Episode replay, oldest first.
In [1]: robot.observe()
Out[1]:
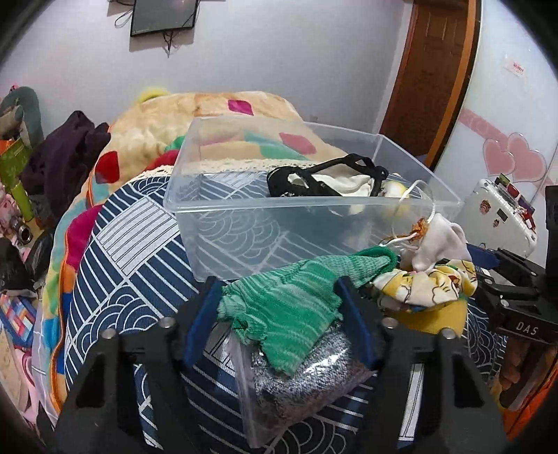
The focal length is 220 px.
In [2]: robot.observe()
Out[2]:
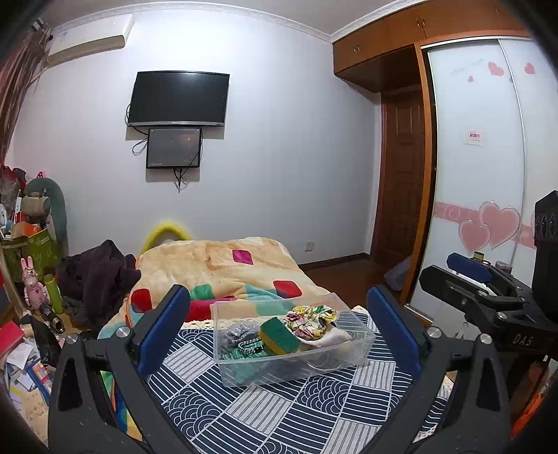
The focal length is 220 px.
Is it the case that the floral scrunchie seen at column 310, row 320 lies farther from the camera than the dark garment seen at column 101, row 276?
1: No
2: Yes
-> 1
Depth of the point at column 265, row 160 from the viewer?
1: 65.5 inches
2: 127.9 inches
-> 1
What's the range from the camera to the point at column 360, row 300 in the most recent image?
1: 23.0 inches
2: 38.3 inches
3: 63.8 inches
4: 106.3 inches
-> 3
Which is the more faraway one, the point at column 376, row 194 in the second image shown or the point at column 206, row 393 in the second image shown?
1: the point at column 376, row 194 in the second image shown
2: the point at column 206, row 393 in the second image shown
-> 1
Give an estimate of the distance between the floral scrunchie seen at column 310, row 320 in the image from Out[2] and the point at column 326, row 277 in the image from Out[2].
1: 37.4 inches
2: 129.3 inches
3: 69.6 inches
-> 3
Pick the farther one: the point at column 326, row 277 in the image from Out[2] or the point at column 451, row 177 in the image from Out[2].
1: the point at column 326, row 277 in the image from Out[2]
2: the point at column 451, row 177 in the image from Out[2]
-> 1
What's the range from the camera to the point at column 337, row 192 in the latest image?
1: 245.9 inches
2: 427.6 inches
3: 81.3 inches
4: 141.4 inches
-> 3
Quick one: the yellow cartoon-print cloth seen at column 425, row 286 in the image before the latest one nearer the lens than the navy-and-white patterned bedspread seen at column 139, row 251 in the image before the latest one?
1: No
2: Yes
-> 2
